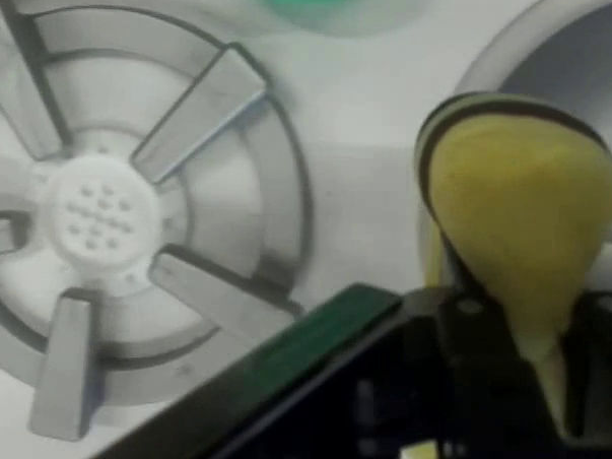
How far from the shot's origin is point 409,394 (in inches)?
4.82

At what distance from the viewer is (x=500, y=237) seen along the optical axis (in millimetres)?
141

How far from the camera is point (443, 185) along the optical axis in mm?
150

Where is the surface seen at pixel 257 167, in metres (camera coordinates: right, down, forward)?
(-0.015, -0.020, 0.244)

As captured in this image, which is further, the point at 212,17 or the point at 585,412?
the point at 212,17

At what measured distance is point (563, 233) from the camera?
139mm

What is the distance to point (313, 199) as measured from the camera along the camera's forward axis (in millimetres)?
259

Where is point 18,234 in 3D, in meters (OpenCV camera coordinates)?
(-0.093, 0.001, 0.253)

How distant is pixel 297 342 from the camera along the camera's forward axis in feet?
0.382

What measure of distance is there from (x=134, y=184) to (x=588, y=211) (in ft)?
0.502

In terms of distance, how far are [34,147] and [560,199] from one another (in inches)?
6.49

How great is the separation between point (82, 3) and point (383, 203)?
121 mm

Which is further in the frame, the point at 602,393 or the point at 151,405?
the point at 151,405

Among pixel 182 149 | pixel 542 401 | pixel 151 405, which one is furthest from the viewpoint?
pixel 151 405

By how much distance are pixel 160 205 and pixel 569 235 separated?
0.146 m

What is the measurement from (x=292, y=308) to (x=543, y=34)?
11.9cm

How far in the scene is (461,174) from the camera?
14.7 centimetres

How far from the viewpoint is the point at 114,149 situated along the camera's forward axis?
0.249m

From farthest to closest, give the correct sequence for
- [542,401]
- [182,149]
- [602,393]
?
[182,149], [602,393], [542,401]

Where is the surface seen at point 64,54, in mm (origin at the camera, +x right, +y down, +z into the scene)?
(-77, -57, 247)

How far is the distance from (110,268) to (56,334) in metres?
0.026

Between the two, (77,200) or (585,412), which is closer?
(585,412)

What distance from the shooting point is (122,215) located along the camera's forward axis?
250 mm
